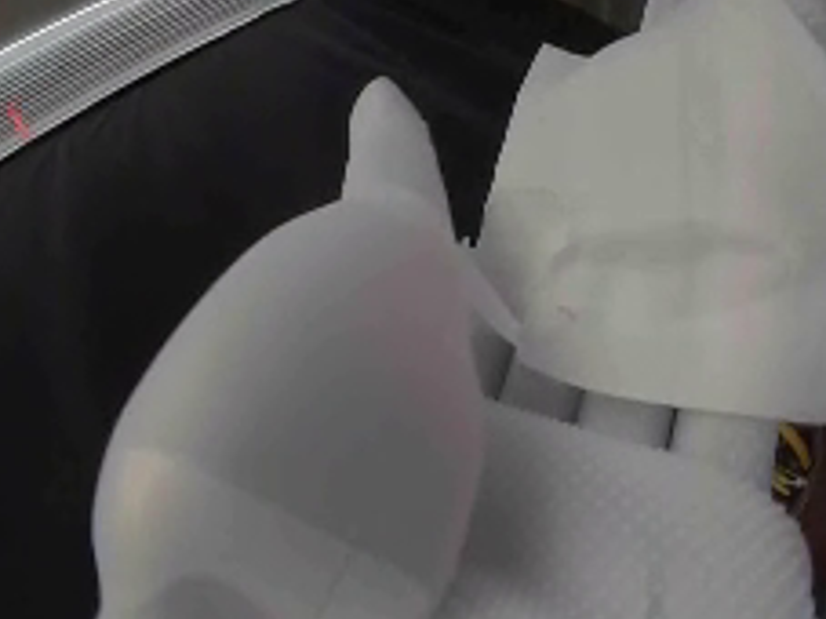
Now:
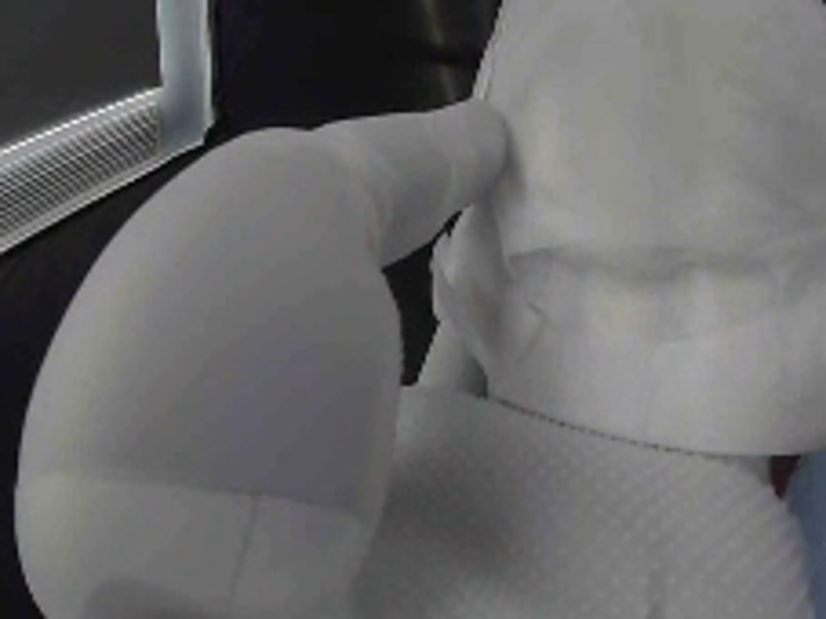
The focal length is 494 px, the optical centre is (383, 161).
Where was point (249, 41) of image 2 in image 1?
out of view
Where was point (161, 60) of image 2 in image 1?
out of view
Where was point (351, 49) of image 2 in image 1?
out of view
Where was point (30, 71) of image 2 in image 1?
out of view
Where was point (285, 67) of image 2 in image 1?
out of view
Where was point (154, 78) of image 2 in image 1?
out of view
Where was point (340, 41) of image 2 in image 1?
out of view
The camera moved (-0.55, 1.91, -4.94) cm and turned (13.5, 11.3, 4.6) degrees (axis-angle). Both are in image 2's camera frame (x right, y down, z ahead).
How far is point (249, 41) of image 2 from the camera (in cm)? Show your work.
Same point in image 1: out of view, so can't triangulate
Estimated depth: about 158.8 cm
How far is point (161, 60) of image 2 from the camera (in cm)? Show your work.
Same point in image 1: out of view, so can't triangulate
Estimated depth: about 150.7 cm
